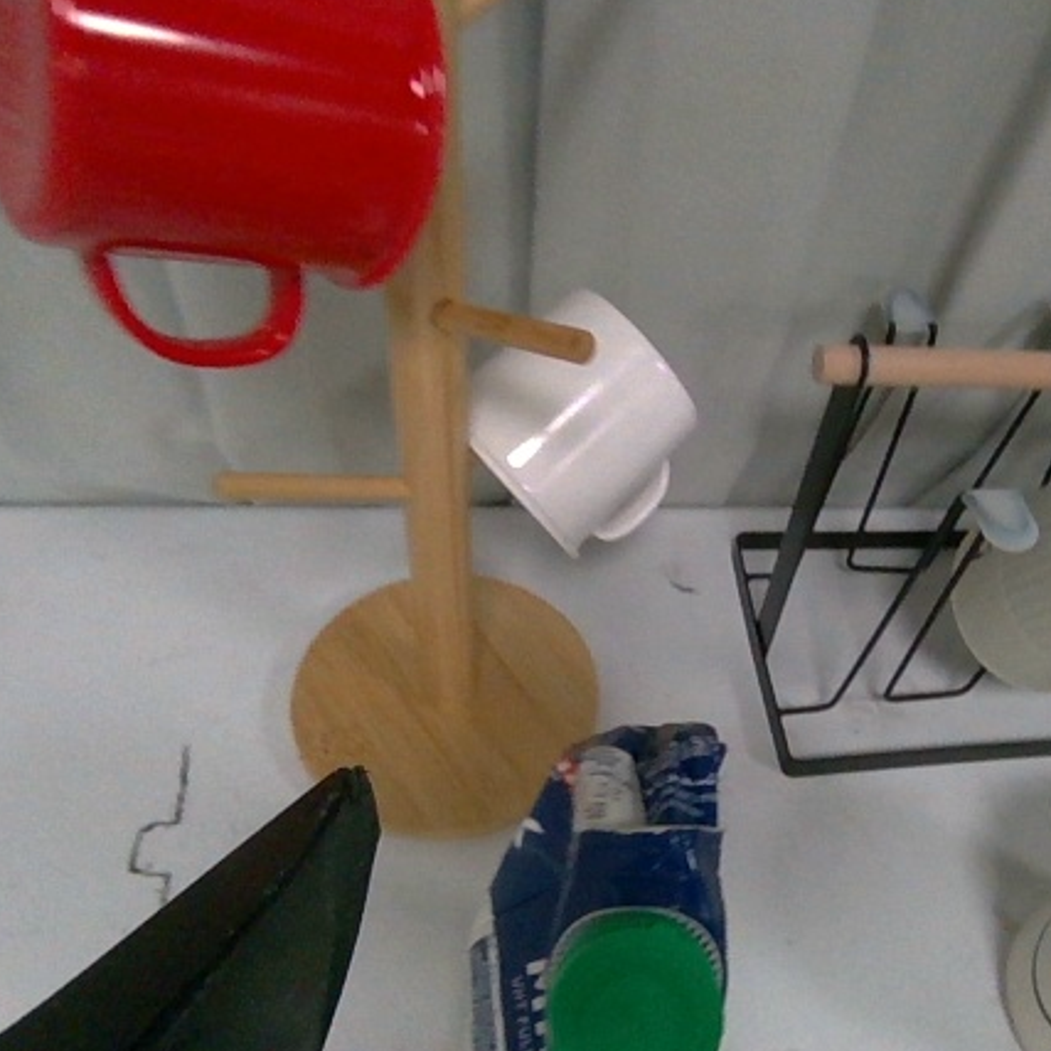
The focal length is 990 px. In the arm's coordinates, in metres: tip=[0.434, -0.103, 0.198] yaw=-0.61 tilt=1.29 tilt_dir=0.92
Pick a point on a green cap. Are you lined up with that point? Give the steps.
Green cap: pixel (633, 975)
Where the gripper would land if lowered vertically: (642, 1043)
Gap right in the image ≈ -0.002 m
Gap up in the image ≈ 0.010 m
Image right, in the arm's axes = (cos(yaw), sin(yaw)) = (cos(-0.61), sin(-0.61)) = (0.820, -0.573)
Image up, in the arm's axes = (-sin(yaw), cos(yaw)) = (0.573, 0.820)
Move = gap right × image right + gap up × image up = -0.002 × (0.820, -0.573) + 0.010 × (0.573, 0.820) = (0.004, 0.009) m
New position = tip + move = (0.434, -0.103) + (0.004, 0.009) = (0.438, -0.094) m
Length of the move = √(0.004² + 0.009²) = 0.010 m
Lined up (within 0.02 m)? 0.010 < 0.02, so yes
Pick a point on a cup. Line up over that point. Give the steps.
Cup: pixel (244, 114)
Where the gripper would land if lowered vertically: (642, 1043)
Gap right in the image ≈ -0.086 m
Gap up in the image ≈ 0.123 m
Image right, in the arm's axes = (cos(yaw), sin(yaw)) = (cos(-0.61), sin(-0.61)) = (0.820, -0.573)
Image up, in the arm's axes = (-sin(yaw), cos(yaw)) = (0.573, 0.820)
Move = gap right × image right + gap up × image up = -0.086 × (0.820, -0.573) + 0.123 × (0.573, 0.820) = (0.000, 0.150) m
New position = tip + move = (0.434, -0.103) + (0.000, 0.150) = (0.434, 0.047) m
Length of the move = √(0.000² + 0.150²) = 0.150 m
Lined up before the move (within 0.02 m)? 0.150 ≥ 0.02, so no
